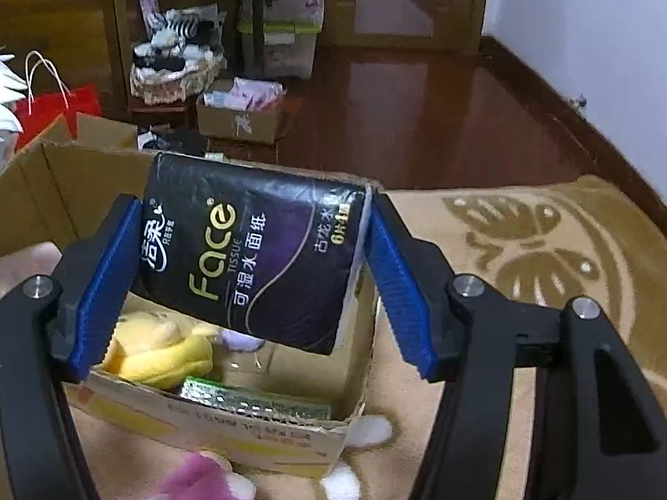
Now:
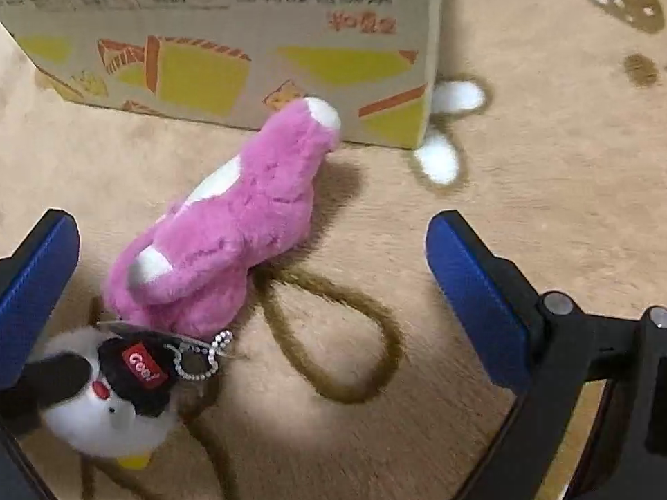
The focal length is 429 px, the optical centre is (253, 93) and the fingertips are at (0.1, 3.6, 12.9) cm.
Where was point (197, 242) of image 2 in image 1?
out of view
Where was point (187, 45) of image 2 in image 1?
[120, 405]
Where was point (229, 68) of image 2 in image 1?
[158, 424]
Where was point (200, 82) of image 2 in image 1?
[130, 418]
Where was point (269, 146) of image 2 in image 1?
out of view
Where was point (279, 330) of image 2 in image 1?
out of view
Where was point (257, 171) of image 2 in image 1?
out of view
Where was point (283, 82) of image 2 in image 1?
[207, 441]
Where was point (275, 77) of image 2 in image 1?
[200, 438]
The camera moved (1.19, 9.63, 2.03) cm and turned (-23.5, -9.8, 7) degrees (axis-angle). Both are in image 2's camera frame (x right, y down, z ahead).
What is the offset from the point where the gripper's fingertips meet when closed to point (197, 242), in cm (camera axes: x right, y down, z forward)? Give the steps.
In image 1: out of view, so can't triangulate
Depth by eye ≈ 13.5 cm
Right of the camera ≈ -1.8 cm
Down from the camera ≈ 5.0 cm
From the fingertips = (right, down, depth) − fingertips = (-1.8, 5.0, 13.5) − (0.1, 3.6, 12.9) = (-1.9, 1.4, 0.6) cm
Would closing now pinch that exact spot? maybe
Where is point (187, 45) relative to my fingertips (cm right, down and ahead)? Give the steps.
In image 1: (120, 405)
Lens distortion: too large to triangulate
Depth by eye ≈ 18.6 cm
Right of the camera = (x − centre x) × depth ÷ focal length = (187 − 253) × 18.6 ÷ 429 = -2.9 cm
Down from the camera = (y − centre y) × depth ÷ focal length = (45 − 93) × 18.6 ÷ 429 = -2.1 cm
From the fingertips = (right, down, depth) − fingertips = (-2.9, -2.1, 18.6) − (0.1, 3.6, 12.9) = (-3.0, -5.7, 5.7) cm
Would closing now pinch that exact spot? no
